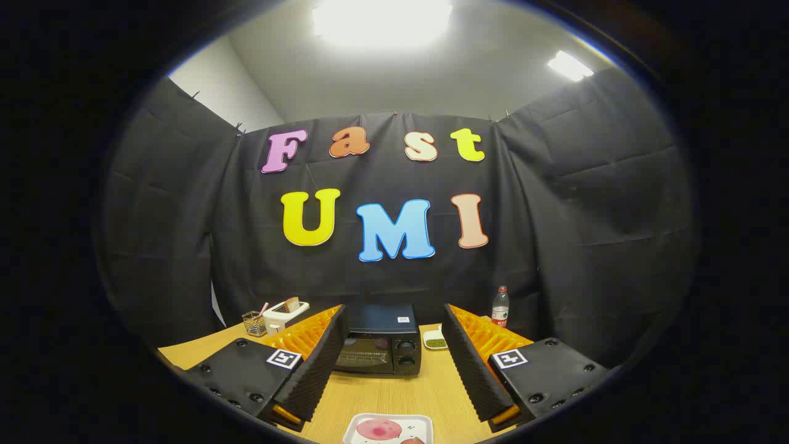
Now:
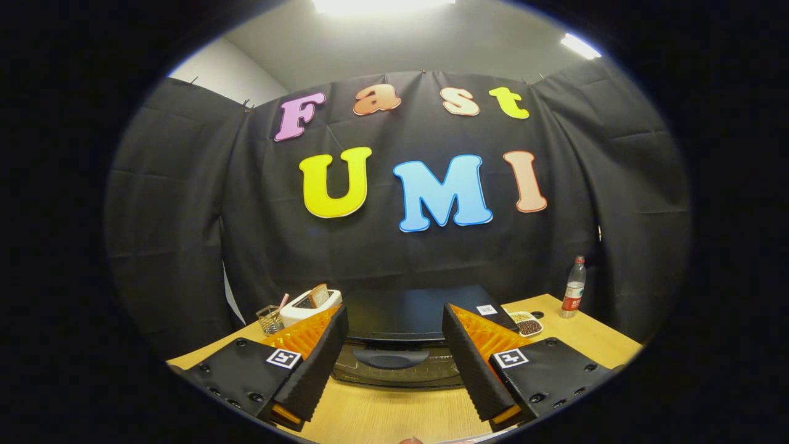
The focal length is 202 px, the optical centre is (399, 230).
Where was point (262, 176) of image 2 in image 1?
[250, 203]
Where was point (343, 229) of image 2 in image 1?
[314, 255]
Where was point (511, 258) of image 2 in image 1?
[451, 285]
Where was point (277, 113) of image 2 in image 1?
[265, 144]
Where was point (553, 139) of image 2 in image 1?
[504, 179]
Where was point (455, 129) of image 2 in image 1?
[412, 174]
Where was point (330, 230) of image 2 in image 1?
[303, 255]
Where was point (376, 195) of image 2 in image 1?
[341, 230]
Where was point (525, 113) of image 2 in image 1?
[480, 155]
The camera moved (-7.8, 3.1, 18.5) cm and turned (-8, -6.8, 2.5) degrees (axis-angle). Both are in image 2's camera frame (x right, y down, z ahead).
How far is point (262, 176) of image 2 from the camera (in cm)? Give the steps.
In image 1: (250, 203)
Lens distortion: too large to triangulate
Depth by eye ≈ 79.1 cm
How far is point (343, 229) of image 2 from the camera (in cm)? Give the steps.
In image 1: (314, 255)
Lens distortion: small
Corrected for the turn = (314, 255) rotated by (8, 6.8, -2.5) degrees = (342, 229)
Disparity in x = 342 - 343 = -1 px, too small to triangulate
Depth by eye ≈ 74.2 cm
